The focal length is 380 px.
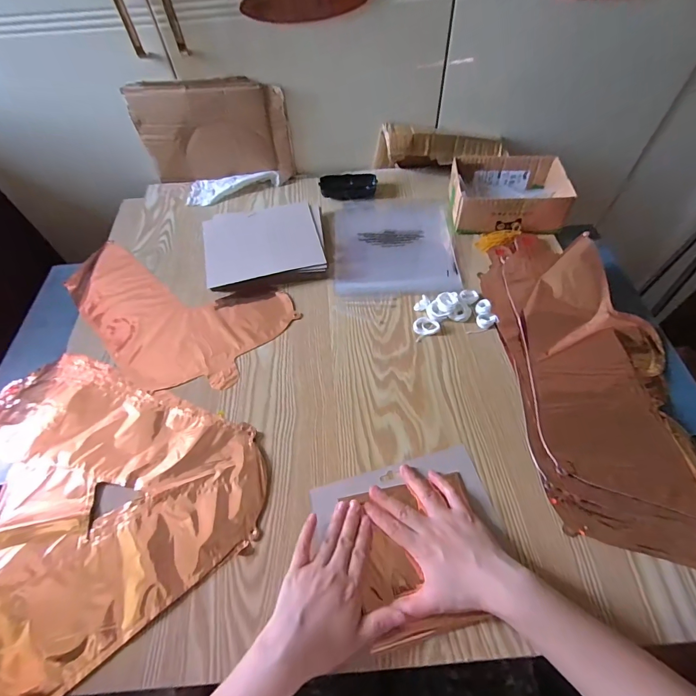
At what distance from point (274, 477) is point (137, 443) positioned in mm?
183

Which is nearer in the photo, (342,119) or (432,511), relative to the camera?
(432,511)

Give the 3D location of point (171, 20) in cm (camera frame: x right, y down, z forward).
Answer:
(-27.0, -50.1, 57.1)

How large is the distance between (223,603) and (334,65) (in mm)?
831

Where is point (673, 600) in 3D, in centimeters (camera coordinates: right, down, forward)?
(32.0, 24.8, 37.2)

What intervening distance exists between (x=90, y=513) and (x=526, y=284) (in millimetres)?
660

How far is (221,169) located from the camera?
0.78 metres

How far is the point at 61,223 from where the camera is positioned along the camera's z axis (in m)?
0.98

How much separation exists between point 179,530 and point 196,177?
0.69 metres

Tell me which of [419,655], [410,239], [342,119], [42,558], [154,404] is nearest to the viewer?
[419,655]

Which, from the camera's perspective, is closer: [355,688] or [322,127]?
[355,688]

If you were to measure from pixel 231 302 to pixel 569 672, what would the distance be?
23.00 inches

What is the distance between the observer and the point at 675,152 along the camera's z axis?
3.697 feet

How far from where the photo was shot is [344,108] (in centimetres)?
73.1

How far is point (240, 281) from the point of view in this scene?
637 mm

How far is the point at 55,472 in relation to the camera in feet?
1.52

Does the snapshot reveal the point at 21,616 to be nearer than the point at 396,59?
Yes

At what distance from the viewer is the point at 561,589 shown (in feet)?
1.24

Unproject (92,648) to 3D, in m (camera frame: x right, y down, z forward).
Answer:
(-0.249, 0.294, 0.369)

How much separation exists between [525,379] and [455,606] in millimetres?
287

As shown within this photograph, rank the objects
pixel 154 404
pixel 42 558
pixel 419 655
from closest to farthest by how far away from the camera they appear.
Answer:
pixel 419 655
pixel 42 558
pixel 154 404

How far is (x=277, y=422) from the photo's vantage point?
49.1cm

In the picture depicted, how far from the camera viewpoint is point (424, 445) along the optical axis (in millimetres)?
464
